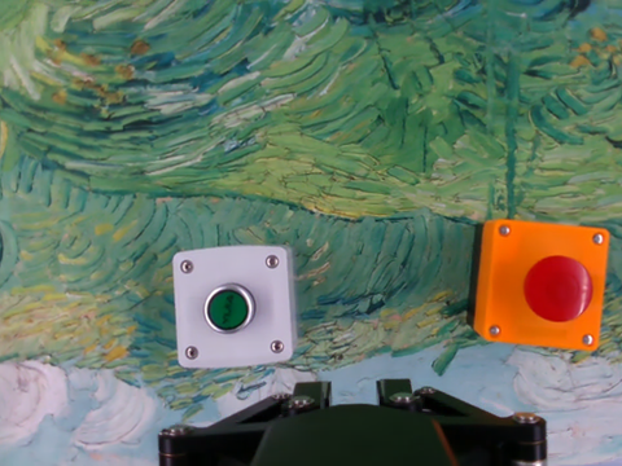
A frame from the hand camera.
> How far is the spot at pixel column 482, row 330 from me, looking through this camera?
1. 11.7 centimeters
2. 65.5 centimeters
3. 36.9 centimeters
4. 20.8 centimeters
3. 36.9 centimeters
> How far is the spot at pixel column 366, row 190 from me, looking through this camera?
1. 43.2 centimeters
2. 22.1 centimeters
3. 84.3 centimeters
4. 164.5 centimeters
1. 43.2 centimeters
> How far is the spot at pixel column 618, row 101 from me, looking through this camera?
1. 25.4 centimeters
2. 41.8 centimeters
2. 41.8 centimeters
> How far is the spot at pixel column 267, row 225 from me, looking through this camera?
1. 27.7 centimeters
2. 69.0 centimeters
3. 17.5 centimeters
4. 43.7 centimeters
4. 43.7 centimeters
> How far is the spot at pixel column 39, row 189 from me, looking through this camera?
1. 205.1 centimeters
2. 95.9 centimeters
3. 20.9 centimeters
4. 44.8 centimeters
4. 44.8 centimeters
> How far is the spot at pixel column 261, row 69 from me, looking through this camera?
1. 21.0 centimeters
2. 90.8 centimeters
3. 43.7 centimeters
3. 43.7 centimeters
